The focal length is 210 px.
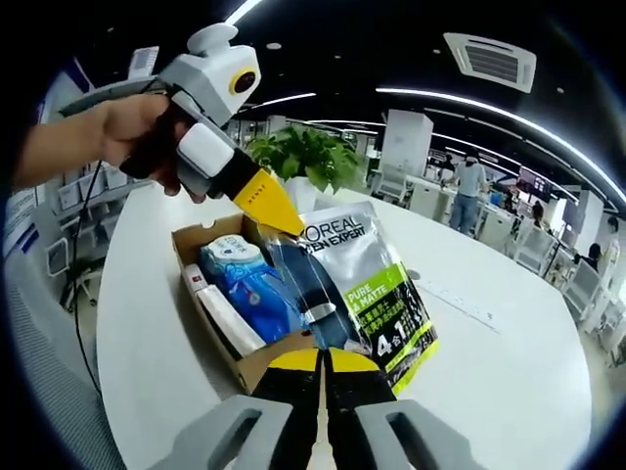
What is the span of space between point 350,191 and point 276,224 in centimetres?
110.2

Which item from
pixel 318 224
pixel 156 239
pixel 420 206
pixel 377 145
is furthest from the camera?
pixel 377 145

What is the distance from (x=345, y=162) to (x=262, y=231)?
0.574 meters

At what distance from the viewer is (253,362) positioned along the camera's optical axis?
5.40 inches

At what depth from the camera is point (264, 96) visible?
4396mm

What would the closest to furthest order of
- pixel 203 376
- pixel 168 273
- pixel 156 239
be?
pixel 203 376, pixel 168 273, pixel 156 239

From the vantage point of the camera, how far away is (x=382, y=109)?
4.446 metres

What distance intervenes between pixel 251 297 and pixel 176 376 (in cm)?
14.6

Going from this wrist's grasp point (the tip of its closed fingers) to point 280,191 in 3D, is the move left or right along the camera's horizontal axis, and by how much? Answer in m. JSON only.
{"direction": "left", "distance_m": 0.036}

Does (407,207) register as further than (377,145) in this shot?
No

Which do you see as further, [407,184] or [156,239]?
[407,184]

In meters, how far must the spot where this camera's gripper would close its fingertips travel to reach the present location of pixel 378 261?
0.065

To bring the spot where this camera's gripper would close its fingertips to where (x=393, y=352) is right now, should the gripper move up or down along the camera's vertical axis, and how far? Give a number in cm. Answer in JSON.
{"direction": "down", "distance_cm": 2.1}

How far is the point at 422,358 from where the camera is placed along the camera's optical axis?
0.150 m

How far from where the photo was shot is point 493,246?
218.2 centimetres

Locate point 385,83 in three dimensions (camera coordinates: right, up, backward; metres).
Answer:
(1.255, 3.346, -2.970)

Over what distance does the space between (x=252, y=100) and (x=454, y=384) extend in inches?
266.12

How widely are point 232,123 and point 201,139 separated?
6.876 meters

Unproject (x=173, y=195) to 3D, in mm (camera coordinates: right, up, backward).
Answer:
(-133, 50, -145)

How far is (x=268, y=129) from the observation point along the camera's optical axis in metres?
5.437

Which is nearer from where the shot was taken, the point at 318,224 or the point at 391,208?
the point at 318,224

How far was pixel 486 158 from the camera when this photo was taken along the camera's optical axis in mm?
4058

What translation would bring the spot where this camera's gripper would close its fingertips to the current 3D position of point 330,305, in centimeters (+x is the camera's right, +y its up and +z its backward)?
(-0.7, 2.2, 0.0)

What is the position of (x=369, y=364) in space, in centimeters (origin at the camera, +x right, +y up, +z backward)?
(2.2, -5.4, -8.6)

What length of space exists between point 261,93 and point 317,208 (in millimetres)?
5581

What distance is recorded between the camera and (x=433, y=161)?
4.823 metres

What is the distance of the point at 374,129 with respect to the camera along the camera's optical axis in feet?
16.501
